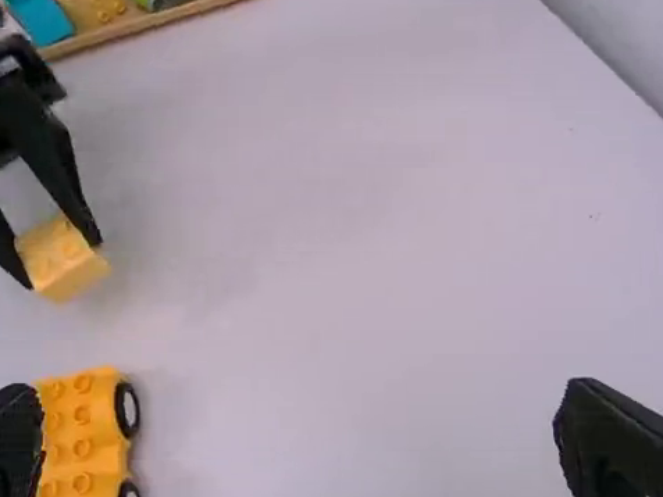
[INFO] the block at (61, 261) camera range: 26.5 cm
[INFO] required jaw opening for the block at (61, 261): 3.1 cm
